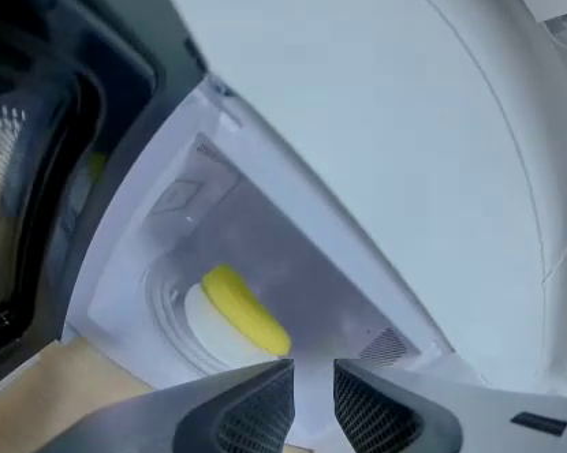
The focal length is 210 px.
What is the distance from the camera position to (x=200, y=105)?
10.4 cm

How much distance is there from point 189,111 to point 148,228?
183 millimetres

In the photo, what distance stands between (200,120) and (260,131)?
3.4cm

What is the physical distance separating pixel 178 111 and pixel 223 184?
237 mm

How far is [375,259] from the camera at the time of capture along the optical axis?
132 mm

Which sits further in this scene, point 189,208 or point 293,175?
point 189,208

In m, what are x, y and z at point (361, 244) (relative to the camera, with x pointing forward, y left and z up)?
(0.130, -0.051, -0.011)

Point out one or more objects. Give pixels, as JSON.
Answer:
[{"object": "white plate", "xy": [211, 329]}, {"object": "yellow corn", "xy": [246, 309]}]

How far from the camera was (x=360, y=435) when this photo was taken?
5.7cm

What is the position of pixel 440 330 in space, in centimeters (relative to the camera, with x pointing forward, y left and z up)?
(14.9, -15.1, -9.8)

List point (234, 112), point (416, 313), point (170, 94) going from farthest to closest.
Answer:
point (416, 313) → point (234, 112) → point (170, 94)

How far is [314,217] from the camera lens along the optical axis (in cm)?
12.6

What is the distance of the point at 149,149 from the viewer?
4.02 inches

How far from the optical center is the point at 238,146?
11.6cm

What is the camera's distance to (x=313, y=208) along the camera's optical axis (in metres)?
0.125

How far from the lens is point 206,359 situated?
0.572 ft

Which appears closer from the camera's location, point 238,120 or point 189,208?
point 238,120

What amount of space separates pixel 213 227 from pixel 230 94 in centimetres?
26.7
